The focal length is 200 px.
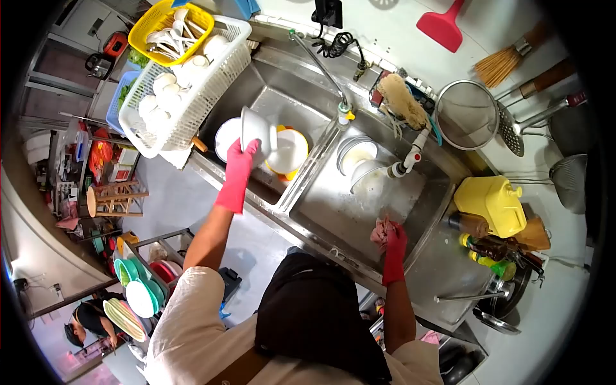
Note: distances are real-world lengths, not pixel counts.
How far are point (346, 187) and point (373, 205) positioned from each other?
15.8cm

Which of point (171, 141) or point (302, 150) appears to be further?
point (302, 150)

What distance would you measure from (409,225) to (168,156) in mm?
1076

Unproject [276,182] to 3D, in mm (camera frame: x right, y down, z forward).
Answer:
(-113, -56, 964)

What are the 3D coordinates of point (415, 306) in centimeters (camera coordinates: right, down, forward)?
(46.5, 45.1, 59.5)

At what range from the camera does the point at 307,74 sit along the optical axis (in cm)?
64.2

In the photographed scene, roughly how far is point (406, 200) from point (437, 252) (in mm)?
309

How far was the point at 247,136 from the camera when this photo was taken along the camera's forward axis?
1.536ft

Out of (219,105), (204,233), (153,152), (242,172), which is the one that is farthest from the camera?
(219,105)

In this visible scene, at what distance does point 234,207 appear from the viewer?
43.4cm

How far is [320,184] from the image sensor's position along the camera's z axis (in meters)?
0.863

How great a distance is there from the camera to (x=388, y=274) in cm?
50.9

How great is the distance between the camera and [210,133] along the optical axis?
808 mm

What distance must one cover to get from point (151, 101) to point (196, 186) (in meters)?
1.049

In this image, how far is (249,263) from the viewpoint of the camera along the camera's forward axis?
152.1 centimetres

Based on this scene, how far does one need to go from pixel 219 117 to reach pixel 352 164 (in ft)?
2.107

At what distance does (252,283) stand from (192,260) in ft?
4.322

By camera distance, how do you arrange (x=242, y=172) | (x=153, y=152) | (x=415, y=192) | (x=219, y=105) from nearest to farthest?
1. (x=242, y=172)
2. (x=153, y=152)
3. (x=219, y=105)
4. (x=415, y=192)

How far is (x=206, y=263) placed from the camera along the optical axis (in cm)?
38.6

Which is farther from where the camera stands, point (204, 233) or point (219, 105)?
point (219, 105)

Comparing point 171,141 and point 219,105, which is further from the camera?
point 219,105

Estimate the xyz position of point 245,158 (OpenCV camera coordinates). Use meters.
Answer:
(-0.129, -0.084, 0.448)

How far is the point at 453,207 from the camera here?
589mm
